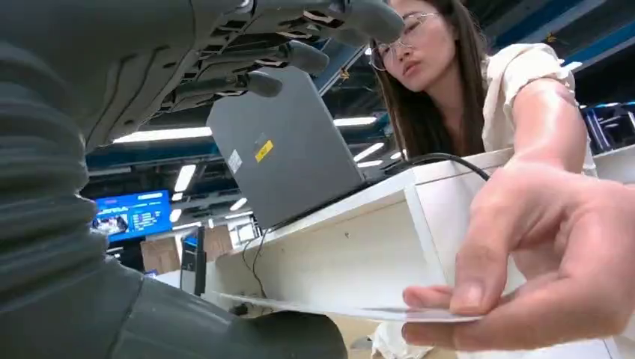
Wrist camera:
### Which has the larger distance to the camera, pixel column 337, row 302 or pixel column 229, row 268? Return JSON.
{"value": "pixel column 229, row 268"}

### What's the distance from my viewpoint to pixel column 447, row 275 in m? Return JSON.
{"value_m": 0.262}

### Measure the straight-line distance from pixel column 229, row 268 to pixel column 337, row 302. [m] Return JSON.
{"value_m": 0.550}

